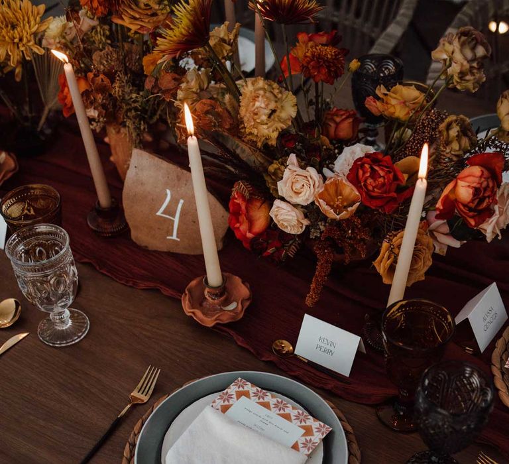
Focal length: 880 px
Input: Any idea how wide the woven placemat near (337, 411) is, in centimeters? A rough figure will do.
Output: About 29 cm.
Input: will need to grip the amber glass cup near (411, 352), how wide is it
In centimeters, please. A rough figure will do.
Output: 7 cm, roughly.
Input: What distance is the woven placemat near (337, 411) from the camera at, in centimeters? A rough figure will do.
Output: It's roughly 117 cm from the lens.
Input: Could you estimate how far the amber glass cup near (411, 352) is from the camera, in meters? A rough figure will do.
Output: Looks like 1.09 m.
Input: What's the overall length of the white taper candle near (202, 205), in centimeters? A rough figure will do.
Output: It comes to about 25 cm.
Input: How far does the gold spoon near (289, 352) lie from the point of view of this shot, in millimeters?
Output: It's 1281 mm away.
